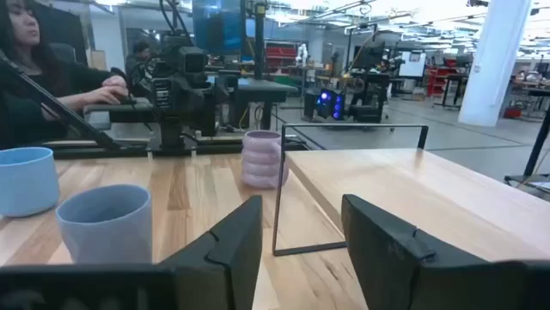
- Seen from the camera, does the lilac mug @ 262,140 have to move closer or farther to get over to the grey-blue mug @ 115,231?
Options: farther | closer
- closer
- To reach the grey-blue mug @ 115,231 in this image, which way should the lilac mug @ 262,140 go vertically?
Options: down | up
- down
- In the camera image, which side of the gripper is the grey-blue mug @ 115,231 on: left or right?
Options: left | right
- left
